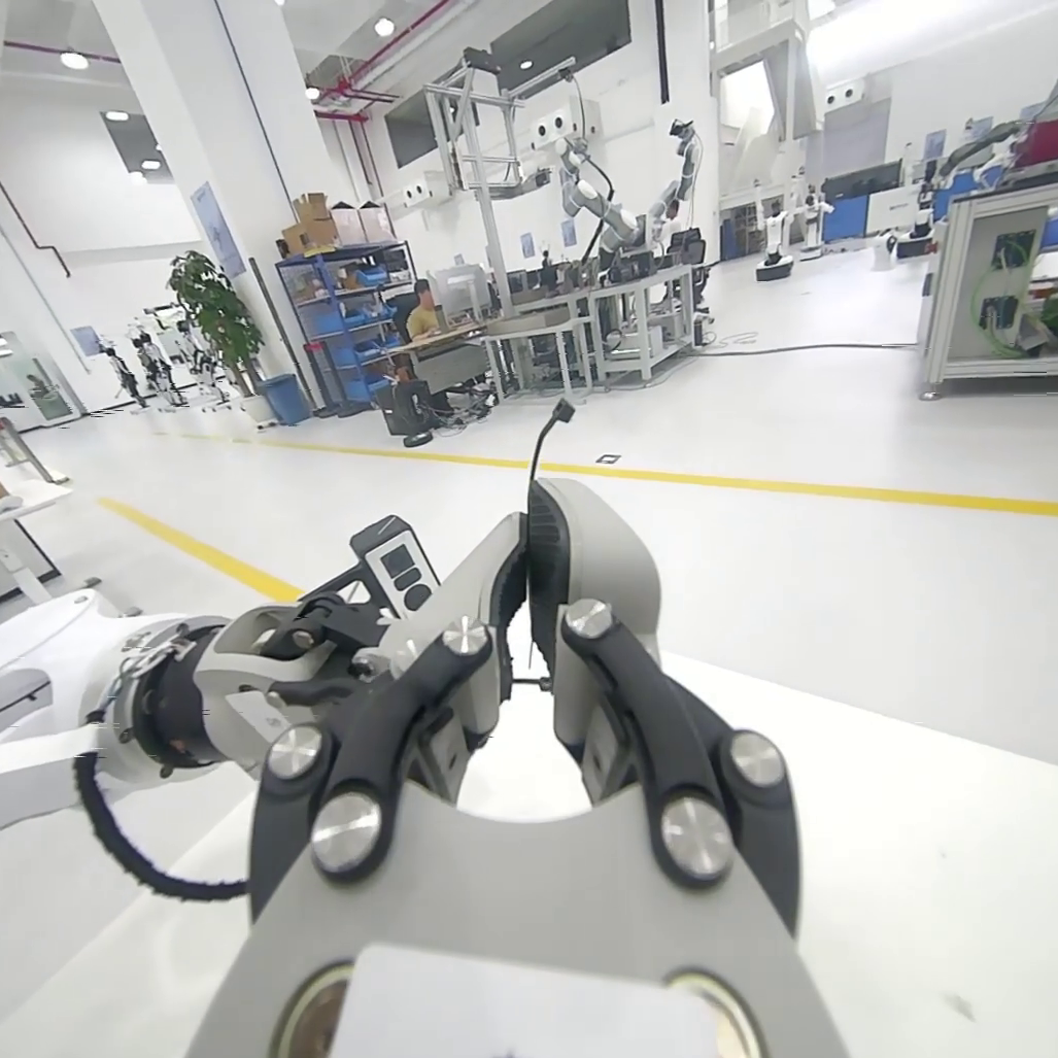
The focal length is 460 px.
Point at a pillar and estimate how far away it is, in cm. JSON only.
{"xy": [213, 73], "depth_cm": 396.1}
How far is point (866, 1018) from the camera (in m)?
0.247
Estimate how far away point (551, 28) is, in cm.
540.2
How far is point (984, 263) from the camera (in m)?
2.170
